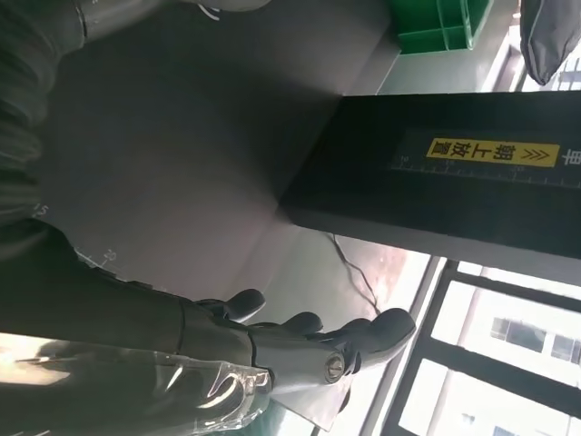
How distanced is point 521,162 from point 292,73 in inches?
7.83

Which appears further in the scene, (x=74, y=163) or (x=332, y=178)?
(x=332, y=178)

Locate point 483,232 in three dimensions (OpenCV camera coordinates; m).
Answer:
(0.126, 0.010, 0.248)

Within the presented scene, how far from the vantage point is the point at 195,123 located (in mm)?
279

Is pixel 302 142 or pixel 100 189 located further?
pixel 302 142

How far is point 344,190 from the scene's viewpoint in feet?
1.077

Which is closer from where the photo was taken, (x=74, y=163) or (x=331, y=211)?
(x=74, y=163)

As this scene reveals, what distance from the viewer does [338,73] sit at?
1.297ft

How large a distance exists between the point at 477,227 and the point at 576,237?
5.4 centimetres

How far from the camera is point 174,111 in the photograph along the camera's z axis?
265 millimetres

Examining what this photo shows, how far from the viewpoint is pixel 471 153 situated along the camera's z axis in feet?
0.940

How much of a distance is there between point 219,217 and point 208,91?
0.307 feet

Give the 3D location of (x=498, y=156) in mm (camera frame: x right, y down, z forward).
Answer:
(150, -44, 273)

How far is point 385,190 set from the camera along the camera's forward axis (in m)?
0.307

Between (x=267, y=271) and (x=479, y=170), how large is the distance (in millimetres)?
199

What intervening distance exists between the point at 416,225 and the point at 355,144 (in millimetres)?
109

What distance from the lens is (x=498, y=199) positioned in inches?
10.03

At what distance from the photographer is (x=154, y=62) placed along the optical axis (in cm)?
24.9

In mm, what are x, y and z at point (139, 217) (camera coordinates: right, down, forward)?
(-98, 0, 258)

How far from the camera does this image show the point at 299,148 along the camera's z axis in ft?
1.208

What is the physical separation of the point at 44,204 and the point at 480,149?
28.6 centimetres
